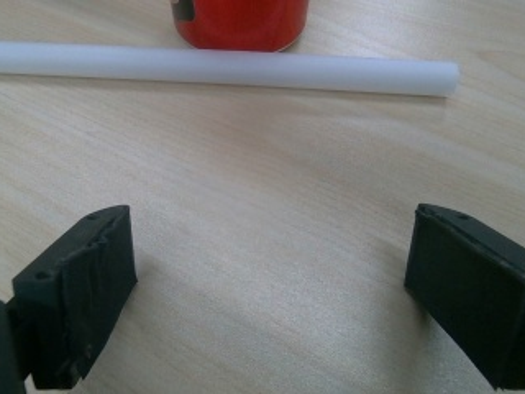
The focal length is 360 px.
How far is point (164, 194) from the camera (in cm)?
11.8
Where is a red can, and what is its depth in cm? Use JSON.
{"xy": [240, 20], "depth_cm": 12.9}
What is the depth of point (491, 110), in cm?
13.5
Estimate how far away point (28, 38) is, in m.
0.155
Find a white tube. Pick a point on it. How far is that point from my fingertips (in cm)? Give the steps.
Where the fingertips would meet: pixel (265, 217), depth: about 11.2 cm
White tube: pixel (169, 66), depth: about 14.0 cm
Ahead = object depth - fingertip depth = 14.0 - 11.2 = 2.8 cm
Right of the fingertips: about -3.5 cm
Down from the fingertips: about -5.8 cm
Straight-line distance = sqrt(ahead^2 + right^2 + down^2) = sqrt(2.8^2 + (-3.5)^2 + (-5.8)^2) = 7.3 cm
